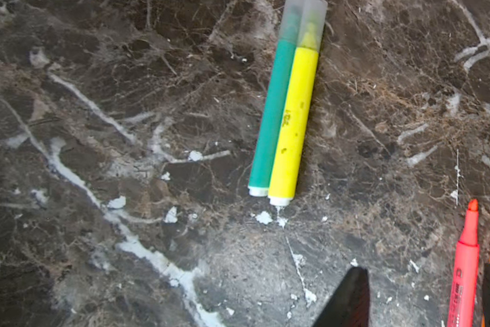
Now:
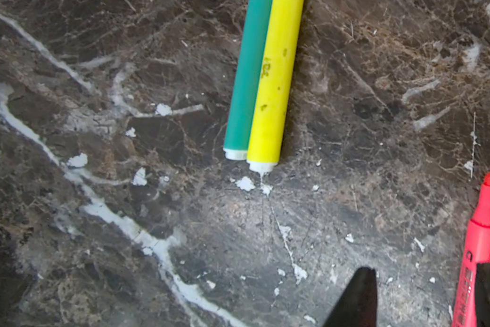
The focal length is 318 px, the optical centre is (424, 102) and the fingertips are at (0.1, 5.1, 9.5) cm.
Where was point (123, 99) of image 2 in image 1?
[161, 148]
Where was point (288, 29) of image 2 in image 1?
[304, 86]
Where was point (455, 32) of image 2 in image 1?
[439, 85]
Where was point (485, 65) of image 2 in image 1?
[464, 110]
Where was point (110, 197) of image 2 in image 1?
[144, 234]
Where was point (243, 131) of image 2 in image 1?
[265, 171]
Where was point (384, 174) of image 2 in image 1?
[383, 205]
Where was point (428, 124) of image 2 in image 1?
[419, 161]
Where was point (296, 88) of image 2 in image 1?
[309, 134]
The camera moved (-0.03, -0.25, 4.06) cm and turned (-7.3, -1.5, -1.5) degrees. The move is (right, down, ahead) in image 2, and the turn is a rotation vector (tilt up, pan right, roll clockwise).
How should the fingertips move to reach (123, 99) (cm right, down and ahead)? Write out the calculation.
In image 1: (161, 148)
Lens distortion: small
Corrected for the turn = (161, 148) rotated by (7.3, 1.5, 1.5) degrees = (176, 100)
Disparity in x = 176 - 123 = 53 px
Pixels from centre = 176 - 424 = -248 px
Depth = (focal length * move right - pixels from centre * move ahead) / disparity = (318 * (-0.03) - (-248) * 4.06) / 53 = (-9.54 - (-1006.88)) / 53 = 997.34 / 53 = 18.8 cm
Right of the camera = (x - centre x) * depth / focal length = (123 - 424) * 18.8 / 318 = -17.8 cm
Down from the camera = (y - centre y) * depth / focal length = (99 - 102) * 18.8 / 318 = -0.2 cm
Offset = (right, down, depth) - fingertips = (-17.8, -0.2, 18.8) - (0.1, 5.1, 9.5) = (-17.9, -5.3, 9.3) cm
Is that point where the fingertips would close? no
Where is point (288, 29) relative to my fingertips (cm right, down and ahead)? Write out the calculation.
In image 1: (304, 86)
Lens distortion: small
Corrected for the turn = (304, 86) rotated by (7.3, 1.5, 1.5) degrees = (313, 42)
Disparity in x = 313 - 288 = 25 px
Pixels from centre = 313 - 424 = -111 px
Depth = (focal length * move right - pixels from centre * move ahead) / disparity = (318 * (-0.03) - (-111) * 4.06) / 25 = (-9.54 - (-450.66)) / 25 = 441.12 / 25 = 17.6 cm
Right of the camera ~ -7.6 cm
Down from the camera ~ -3.8 cm
Offset = (right, down, depth) - fingertips = (-7.6, -3.8, 17.6) - (0.1, 5.1, 9.5) = (-7.7, -8.9, 8.1) cm
Is that point where the fingertips would close? no
